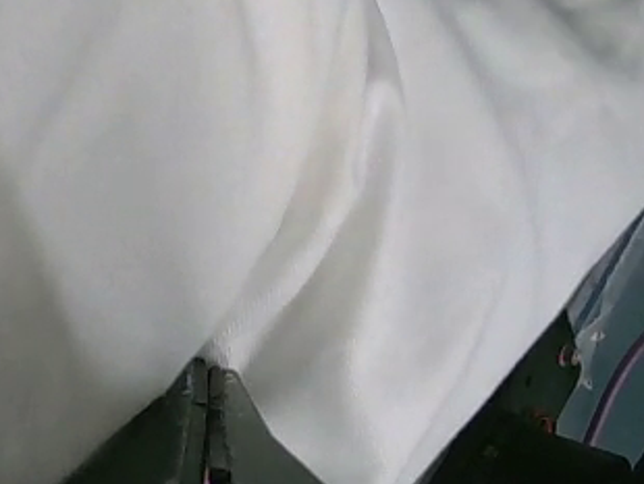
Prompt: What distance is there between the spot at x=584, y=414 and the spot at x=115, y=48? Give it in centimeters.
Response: Around 47.2 centimeters

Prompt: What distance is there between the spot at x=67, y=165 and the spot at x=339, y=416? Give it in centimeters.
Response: Around 7.9 centimeters

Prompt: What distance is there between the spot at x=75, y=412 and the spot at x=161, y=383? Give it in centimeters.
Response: Around 1.4 centimeters

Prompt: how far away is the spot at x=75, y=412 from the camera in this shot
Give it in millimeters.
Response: Around 116 millimeters

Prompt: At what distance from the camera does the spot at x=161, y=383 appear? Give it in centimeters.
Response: Around 12.4 centimeters

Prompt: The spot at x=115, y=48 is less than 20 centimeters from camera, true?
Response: Yes

